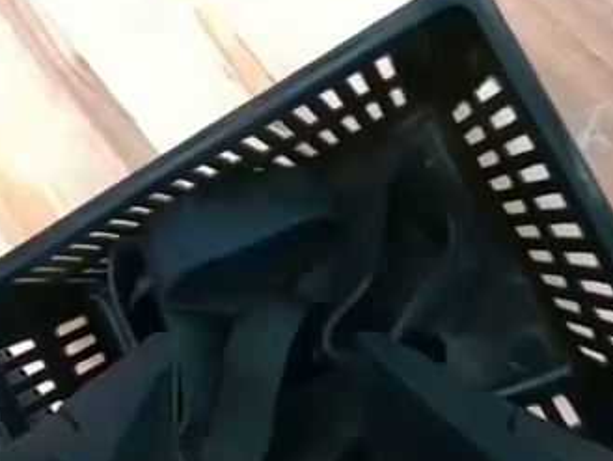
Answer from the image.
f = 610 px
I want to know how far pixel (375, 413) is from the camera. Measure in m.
It's about 0.097 meters away.
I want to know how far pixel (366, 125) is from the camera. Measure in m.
It's about 0.171 meters away.
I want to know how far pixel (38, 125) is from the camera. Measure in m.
It's about 0.204 meters away.
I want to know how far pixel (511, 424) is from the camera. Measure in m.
It's about 0.074 meters away.
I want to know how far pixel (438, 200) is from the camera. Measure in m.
It's about 0.177 meters away.
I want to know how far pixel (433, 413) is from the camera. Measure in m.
It's about 0.078 meters away.
